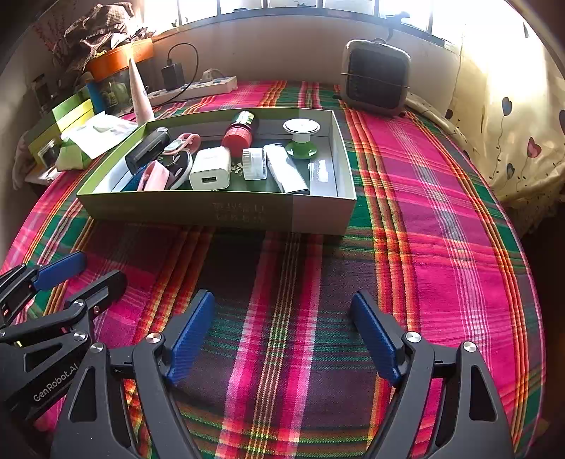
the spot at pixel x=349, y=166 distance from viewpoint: 5.5 inches
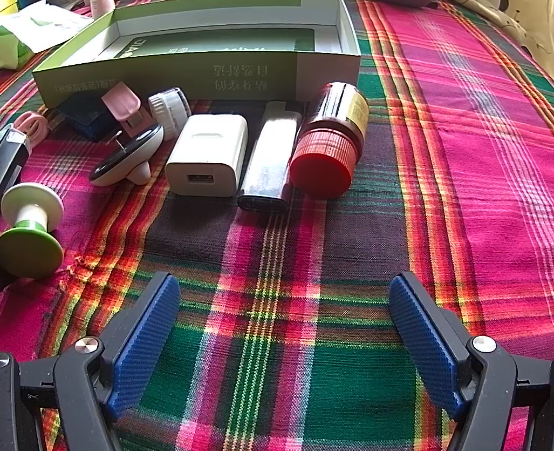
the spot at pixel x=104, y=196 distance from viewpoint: 6.1 inches
